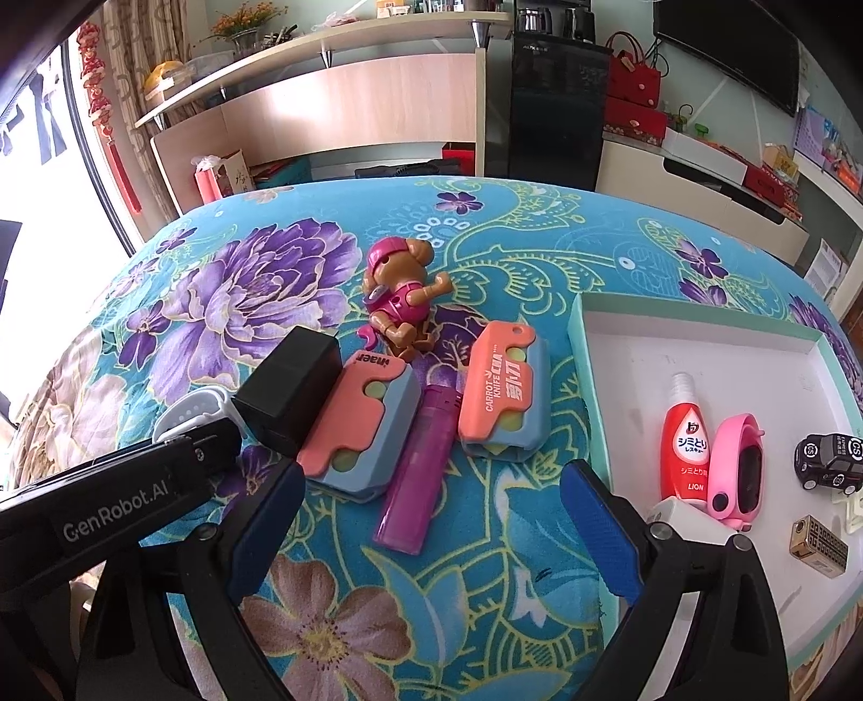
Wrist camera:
> Is the red bottle at pixel (684,451) the wrong answer to 'which is more to the left in this image, the red bottle at pixel (684,451) or the toy dog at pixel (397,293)?'
yes
> Between the purple lighter and the red bottle at pixel (684,451), which would min() with key set to pixel x return, the red bottle at pixel (684,451) or the purple lighter?
the purple lighter
> To touch the toy dog, would the camera have to travel farther than the red bottle at pixel (684,451) is from it?
yes
> If you read the image row by row starting at the bottom edge, which of the toy dog or the purple lighter comes up first?
the purple lighter
